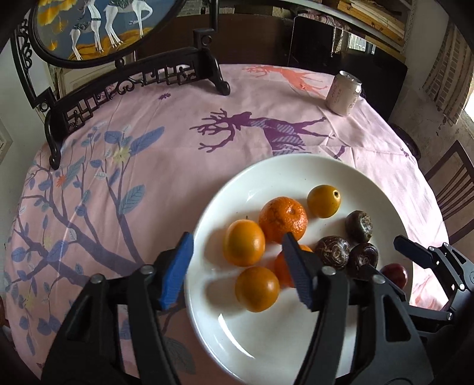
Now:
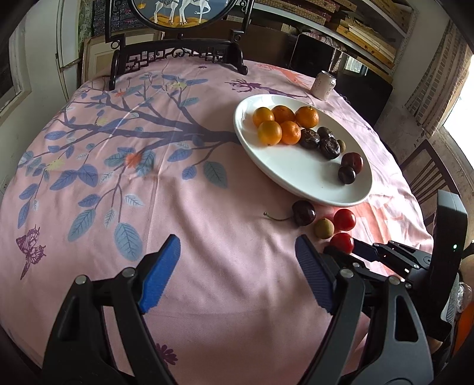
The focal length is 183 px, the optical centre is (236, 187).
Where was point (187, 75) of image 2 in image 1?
[137, 125]
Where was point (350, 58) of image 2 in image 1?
[353, 36]
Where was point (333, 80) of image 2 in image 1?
[358, 86]
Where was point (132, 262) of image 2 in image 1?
out of view
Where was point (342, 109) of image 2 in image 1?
[370, 125]
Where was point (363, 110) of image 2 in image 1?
[378, 96]
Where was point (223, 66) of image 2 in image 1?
[194, 86]
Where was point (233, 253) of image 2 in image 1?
out of view
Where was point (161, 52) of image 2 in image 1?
[101, 94]
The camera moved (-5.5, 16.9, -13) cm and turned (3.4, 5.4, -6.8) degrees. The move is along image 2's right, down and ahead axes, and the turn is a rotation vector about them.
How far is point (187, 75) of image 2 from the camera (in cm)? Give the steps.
Same point in image 1: (137, 125)
Lens distortion: too large to triangulate
Depth ~ 37.9 cm
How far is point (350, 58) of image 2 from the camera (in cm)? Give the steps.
Same point in image 1: (353, 36)
Lens distortion: too large to triangulate
Depth ~ 175.1 cm
